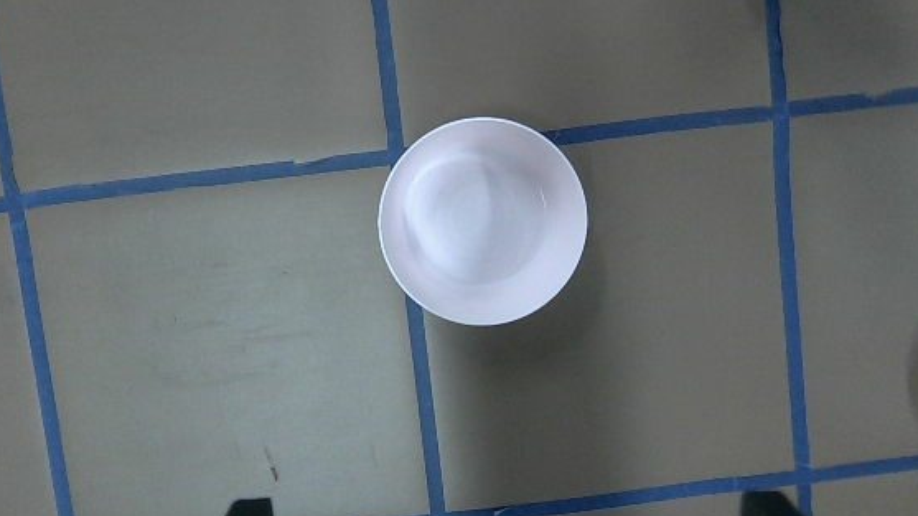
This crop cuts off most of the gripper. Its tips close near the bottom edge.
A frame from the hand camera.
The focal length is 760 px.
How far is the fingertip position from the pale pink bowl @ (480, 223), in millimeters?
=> Roughly 327 mm.
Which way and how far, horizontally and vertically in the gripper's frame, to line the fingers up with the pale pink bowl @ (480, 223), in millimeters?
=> Right 9 mm, up 30 mm.
